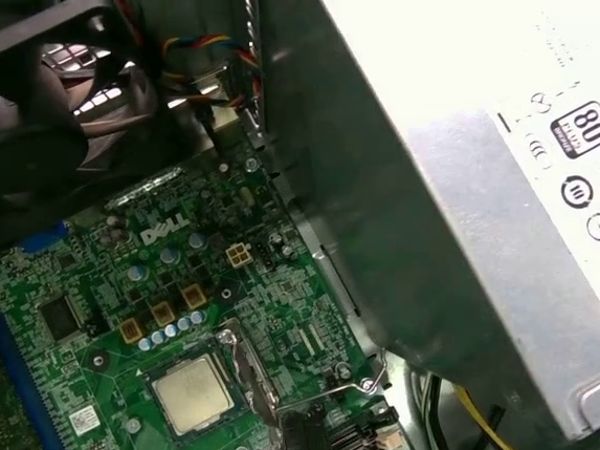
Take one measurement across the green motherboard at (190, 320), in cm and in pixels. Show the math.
Physical span ≈ 15.8 cm
Opposite edges: (43, 398), (311, 256)
Apparent span = √((311 − 43)² + (398 − 256)²) = 303 px
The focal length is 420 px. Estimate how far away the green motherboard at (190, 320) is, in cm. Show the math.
Depth = focal length × physical span / apparent span = 420 × 15.8 / 303 = 21.9 cm
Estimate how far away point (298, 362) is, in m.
0.218
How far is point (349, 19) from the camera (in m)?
0.086
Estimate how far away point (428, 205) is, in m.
0.086
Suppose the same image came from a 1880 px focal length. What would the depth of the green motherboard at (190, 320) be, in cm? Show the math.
Depth = focal length × physical span / apparent span = 1880 × 15.8 / 303 = 98.0 cm
